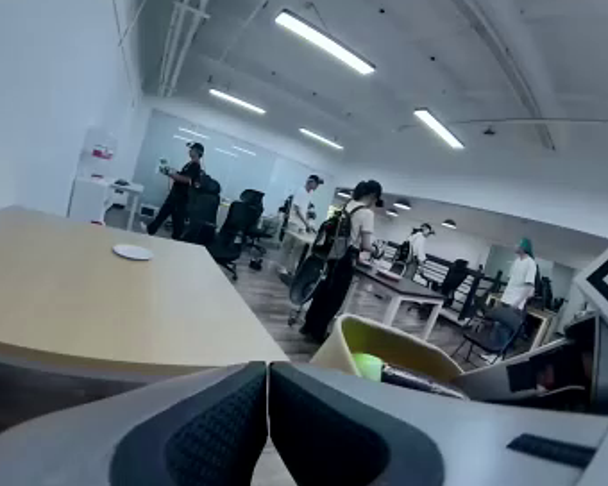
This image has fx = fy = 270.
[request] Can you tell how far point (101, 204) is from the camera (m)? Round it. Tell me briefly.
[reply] Point (101, 204) appears at a camera distance of 1.85 meters.
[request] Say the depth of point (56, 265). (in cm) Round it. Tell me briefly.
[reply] In camera coordinates, point (56, 265) has a depth of 55 centimeters.
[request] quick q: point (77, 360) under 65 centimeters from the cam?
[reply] Yep
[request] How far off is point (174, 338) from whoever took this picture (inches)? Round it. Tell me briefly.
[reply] Relative to the camera, point (174, 338) sits at a depth of 20 inches.
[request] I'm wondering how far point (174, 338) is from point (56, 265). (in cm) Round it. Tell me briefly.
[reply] distance from point (56, 265) to point (174, 338) is roughly 43 centimeters
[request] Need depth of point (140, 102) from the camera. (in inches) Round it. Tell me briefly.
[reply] The distance from the camera to point (140, 102) is 161 inches.
